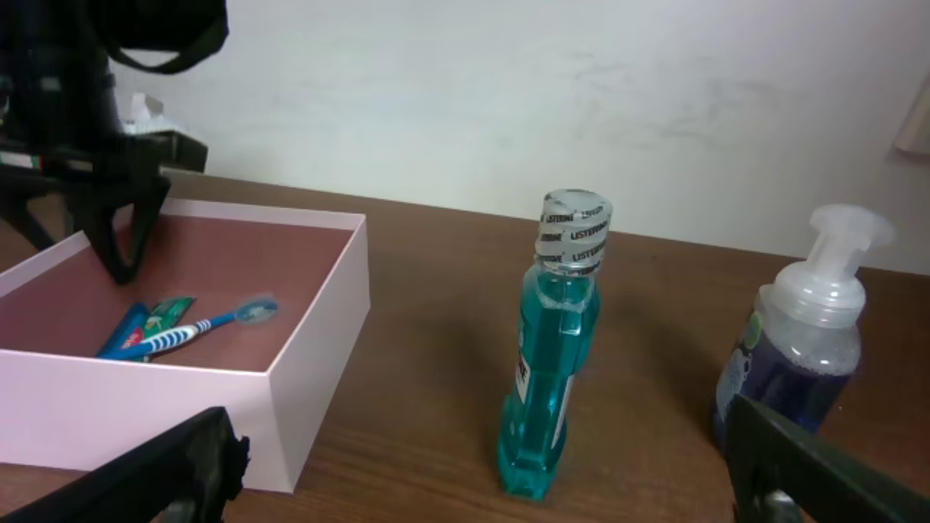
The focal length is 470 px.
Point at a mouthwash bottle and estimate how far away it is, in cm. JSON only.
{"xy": [560, 305], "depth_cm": 21.2}
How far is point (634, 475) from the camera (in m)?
0.294
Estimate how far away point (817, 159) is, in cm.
52.4
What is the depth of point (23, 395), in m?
0.245
